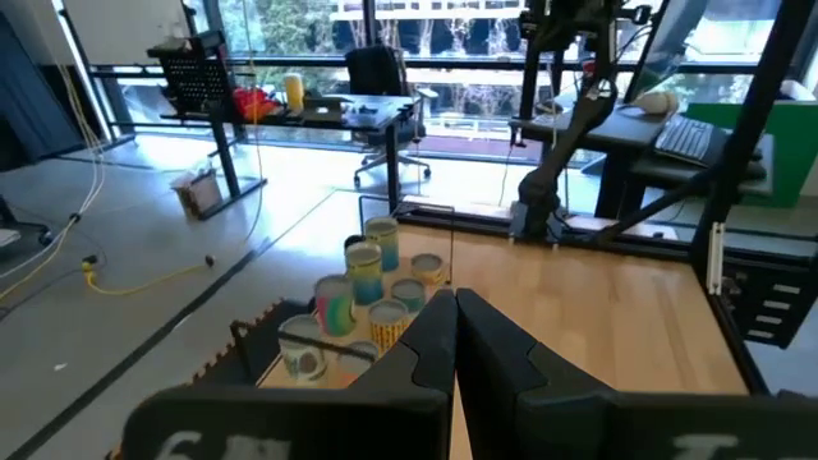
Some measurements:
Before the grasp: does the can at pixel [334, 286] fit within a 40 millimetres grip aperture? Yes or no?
no
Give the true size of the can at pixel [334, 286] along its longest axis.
about 104 millimetres
